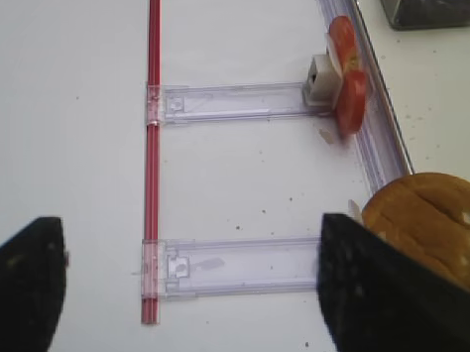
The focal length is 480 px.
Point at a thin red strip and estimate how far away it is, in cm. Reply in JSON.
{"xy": [151, 223], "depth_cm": 35.2}
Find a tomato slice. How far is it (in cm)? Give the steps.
Location: (351, 100)
Edge pixels: (347, 135), (354, 69)
Size in pixels = sqrt((354 - 347)^2 + (135 - 69)^2) = 66 px
Physical size ≈ 4.8 cm
Distance from the camera = focal length * physical size / size in pixels = 480 * 4.8 / 66 = 34.9 cm
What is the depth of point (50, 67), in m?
0.440
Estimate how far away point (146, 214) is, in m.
0.356
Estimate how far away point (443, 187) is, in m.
0.294
